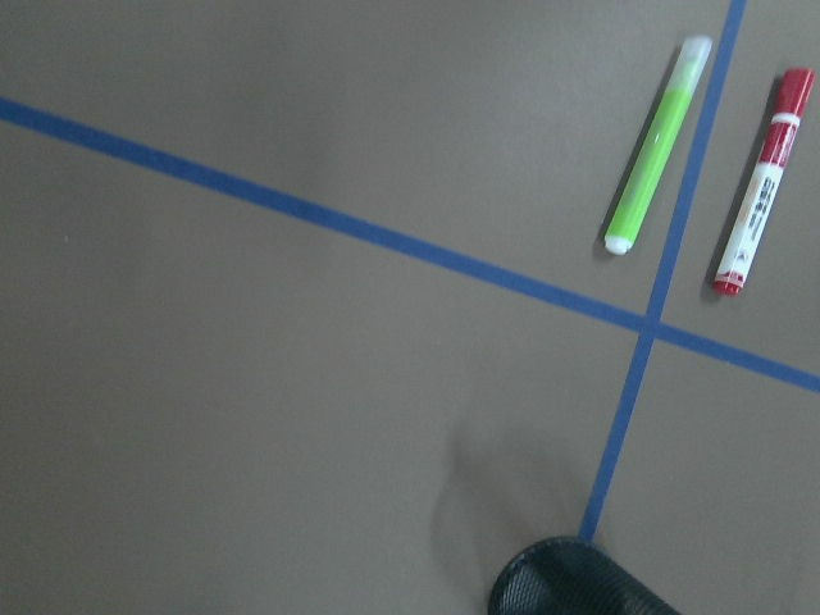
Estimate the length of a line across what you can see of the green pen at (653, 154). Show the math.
Actual size ~ 13.8 cm
Edge pixels: (614, 252), (702, 36)
Size in the image = sqrt((702 - 614)**2 + (252 - 36)**2) = 233 px
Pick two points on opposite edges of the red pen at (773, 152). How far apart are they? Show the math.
Actual size ~ 14.4 cm
Edge pixels: (726, 293), (802, 68)
Size in the image = sqrt((802 - 726)**2 + (293 - 68)**2) = 237 px
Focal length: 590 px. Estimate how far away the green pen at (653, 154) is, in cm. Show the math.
Depth = focal length * actual size / size in the image = 590 * 13.8 / 233 = 34.9 cm
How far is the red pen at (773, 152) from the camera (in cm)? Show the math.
Depth = focal length * actual size / size in the image = 590 * 14.4 / 237 = 35.8 cm
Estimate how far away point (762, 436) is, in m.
0.36
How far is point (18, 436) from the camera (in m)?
0.27
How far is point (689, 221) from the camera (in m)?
0.35
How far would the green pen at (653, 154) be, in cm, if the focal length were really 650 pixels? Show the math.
Depth = focal length * actual size / size in the image = 650 * 13.8 / 233 = 38.5 cm
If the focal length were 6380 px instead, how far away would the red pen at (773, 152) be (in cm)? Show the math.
Depth = focal length * actual size / size in the image = 6380 * 14.4 / 237 = 387.6 cm
